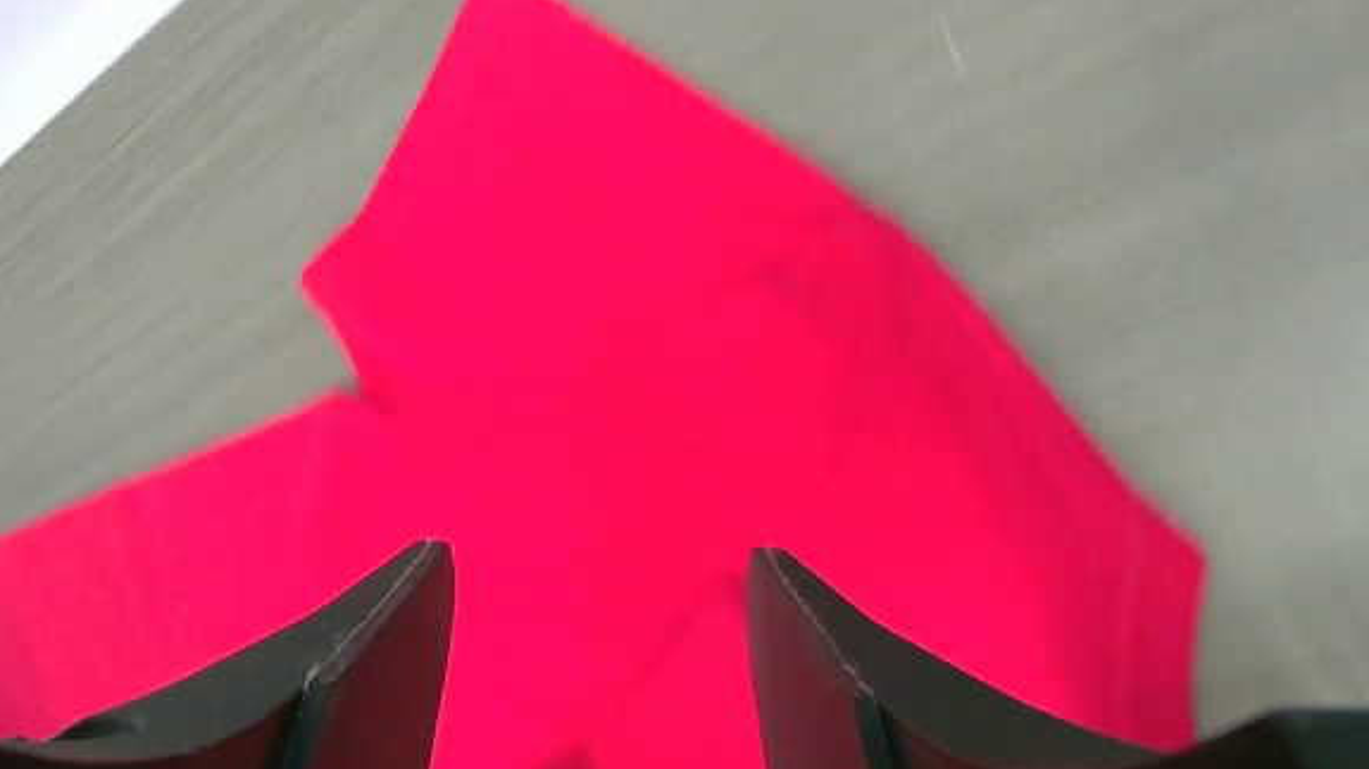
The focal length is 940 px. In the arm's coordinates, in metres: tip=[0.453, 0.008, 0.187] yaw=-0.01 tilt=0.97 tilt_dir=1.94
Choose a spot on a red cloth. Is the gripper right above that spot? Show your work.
Red cloth: at (655, 332)
Spot straight below the gripper: (850, 510)
Error right in the picture ≈ -0.068 m
Error up in the picture ≈ 0.059 m
Picture right, in the arm's axes = (cos(yaw), sin(yaw)) = (cos(-0.01), sin(-0.01)) = (1.000, -0.010)
Picture up, in the arm's axes = (-sin(yaw), cos(yaw)) = (0.010, 1.000)
Move = error right × picture right + error up × picture up = -0.068 × (1.000, -0.010) + 0.059 × (0.010, 1.000) = (-0.067, 0.060) m
Target = tip + move = (0.453, 0.008) + (-0.067, 0.060) = (0.386, 0.068) m
Length of the move = √((-0.067)² + 0.060²) = 0.090 m
Lined up (within 0.02 m)? 0.090 ≥ 0.02, so no
